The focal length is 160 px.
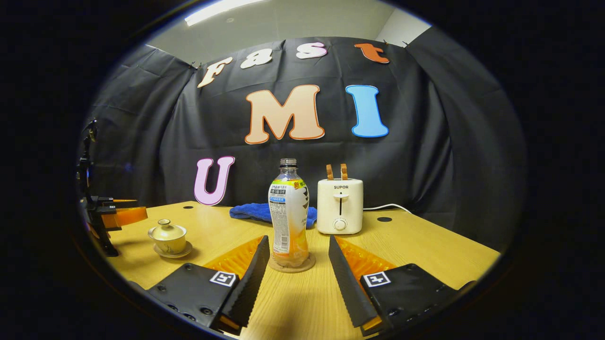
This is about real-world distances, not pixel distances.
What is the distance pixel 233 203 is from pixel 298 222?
624 mm

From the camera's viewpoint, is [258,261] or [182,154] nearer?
[258,261]

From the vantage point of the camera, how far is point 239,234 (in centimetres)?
37.4

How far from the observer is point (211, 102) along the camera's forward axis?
0.764 meters

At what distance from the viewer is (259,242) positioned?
12.5 centimetres

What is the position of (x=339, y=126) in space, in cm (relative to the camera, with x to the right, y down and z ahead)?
(15.9, -23.2, 61.2)

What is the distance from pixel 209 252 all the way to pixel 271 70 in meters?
1.015

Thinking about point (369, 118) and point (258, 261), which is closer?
point (258, 261)

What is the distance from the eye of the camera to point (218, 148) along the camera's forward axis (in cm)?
73.3

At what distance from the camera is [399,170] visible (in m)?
0.538

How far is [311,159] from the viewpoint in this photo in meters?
0.642

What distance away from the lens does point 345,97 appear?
1.985 ft

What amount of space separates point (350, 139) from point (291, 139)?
0.258 meters

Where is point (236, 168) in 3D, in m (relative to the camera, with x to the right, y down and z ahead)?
(-0.335, -0.027, 0.711)

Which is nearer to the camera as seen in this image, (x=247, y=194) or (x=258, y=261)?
(x=258, y=261)

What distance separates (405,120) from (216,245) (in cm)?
84.3

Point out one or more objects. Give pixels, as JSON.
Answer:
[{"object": "water bottle", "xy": [289, 215]}, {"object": "tabletop", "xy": [425, 254]}, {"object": "lidded teacup", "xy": [168, 237]}]

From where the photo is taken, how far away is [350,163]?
0.603 m
